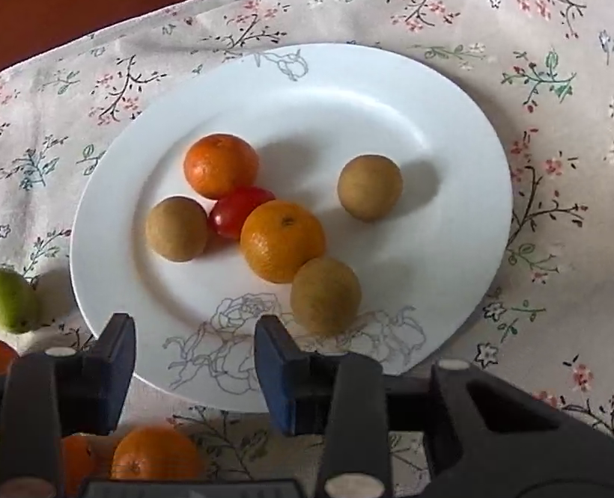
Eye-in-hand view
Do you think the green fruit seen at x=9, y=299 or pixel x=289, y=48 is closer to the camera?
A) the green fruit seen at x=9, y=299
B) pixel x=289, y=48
A
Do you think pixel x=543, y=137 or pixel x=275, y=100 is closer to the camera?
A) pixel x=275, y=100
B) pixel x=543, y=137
B
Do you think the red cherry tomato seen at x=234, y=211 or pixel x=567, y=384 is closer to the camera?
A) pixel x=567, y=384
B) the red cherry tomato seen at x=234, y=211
A
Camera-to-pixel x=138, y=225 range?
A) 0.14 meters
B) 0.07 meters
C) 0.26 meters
C
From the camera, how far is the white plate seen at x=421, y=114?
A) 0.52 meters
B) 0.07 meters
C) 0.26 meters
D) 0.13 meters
C
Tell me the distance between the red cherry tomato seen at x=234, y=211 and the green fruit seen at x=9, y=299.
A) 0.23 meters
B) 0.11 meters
B
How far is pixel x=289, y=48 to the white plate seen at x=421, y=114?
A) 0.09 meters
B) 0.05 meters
A
